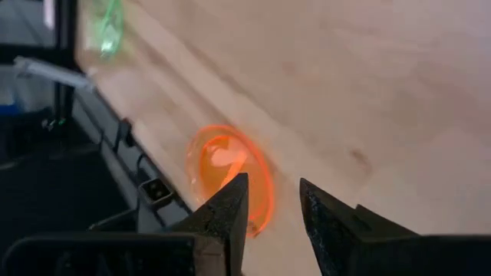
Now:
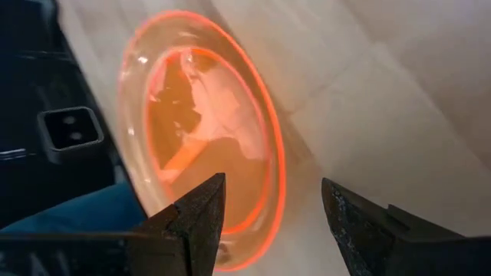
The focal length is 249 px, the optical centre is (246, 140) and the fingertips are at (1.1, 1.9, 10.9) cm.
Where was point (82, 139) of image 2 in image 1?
[162, 194]
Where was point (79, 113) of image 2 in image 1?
[156, 181]
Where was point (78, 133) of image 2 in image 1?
[160, 192]
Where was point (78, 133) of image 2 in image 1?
[160, 191]
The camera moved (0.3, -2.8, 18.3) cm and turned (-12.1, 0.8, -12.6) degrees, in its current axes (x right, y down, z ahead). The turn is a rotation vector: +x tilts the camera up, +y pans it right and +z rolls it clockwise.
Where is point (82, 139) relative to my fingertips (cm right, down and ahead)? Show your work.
Match in image 1: (162, 194)
Lens distortion: small
Corrected for the turn = (162, 194) rotated by (12.1, -0.8, 12.6) degrees = (155, 121)
Disparity in x = 155 - 82 = 73 px
Pixels from centre = 155 - 246 = -91 px
Depth = (focal length * move right - pixels from centre * move ahead) / disparity = (249 * 0.3 - (-91) * 18.3) / 73 = (74.7 - (-1665.3)) / 73 = 1740 / 73 = 23.8 cm
Right of the camera ≈ -15.9 cm
Down from the camera ≈ -0.1 cm
Offset = (right, down, depth) - fingertips = (-15.9, -0.1, 23.8) - (1.1, 1.9, 10.9) = (-17.0, -2.0, 12.9) cm
Between the fingers? no
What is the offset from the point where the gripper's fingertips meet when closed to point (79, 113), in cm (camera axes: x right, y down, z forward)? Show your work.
Match in image 1: (156, 181)
Lens distortion: small
Corrected for the turn = (156, 181) rotated by (12.1, -0.8, 12.6) degrees = (151, 108)
Disparity in x = 151 - 79 = 72 px
Pixels from centre = 151 - 246 = -95 px
Depth = (focal length * move right - pixels from centre * move ahead) / disparity = (249 * 0.3 - (-95) * 18.3) / 72 = (74.7 - (-1738.5)) / 72 = 1813.2 / 72 = 25.2 cm
Right of the camera ≈ -17.2 cm
Down from the camera ≈ -2.8 cm
Offset = (right, down, depth) - fingertips = (-17.2, -2.8, 25.2) - (1.1, 1.9, 10.9) = (-18.3, -4.7, 14.3) cm
Between the fingers? no
